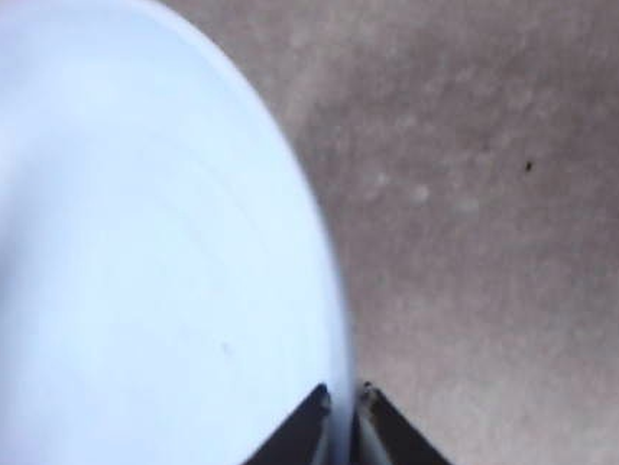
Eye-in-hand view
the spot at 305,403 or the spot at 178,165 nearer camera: The spot at 305,403.
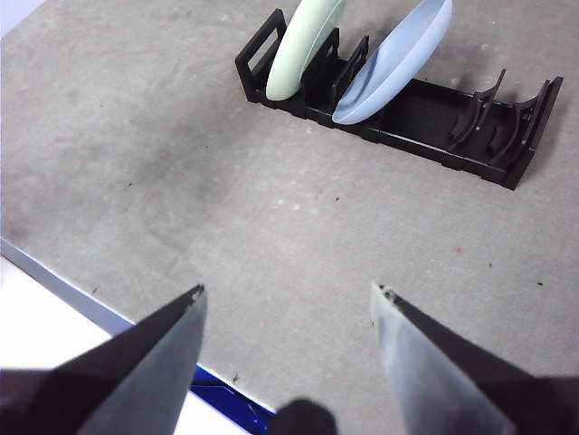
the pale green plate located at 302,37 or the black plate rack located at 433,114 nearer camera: The pale green plate.
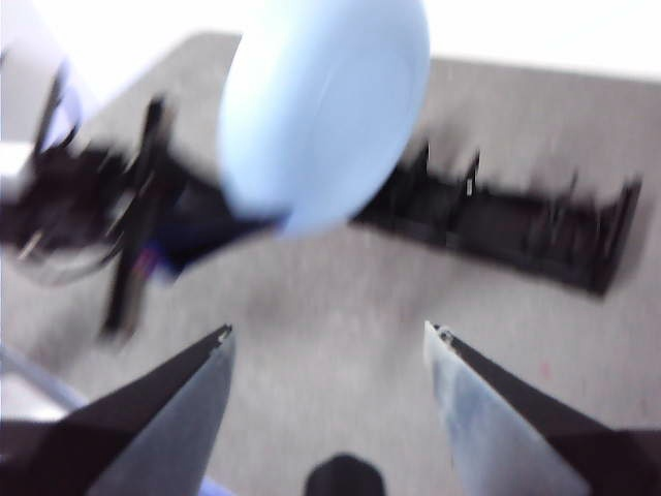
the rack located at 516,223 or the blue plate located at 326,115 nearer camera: The blue plate.
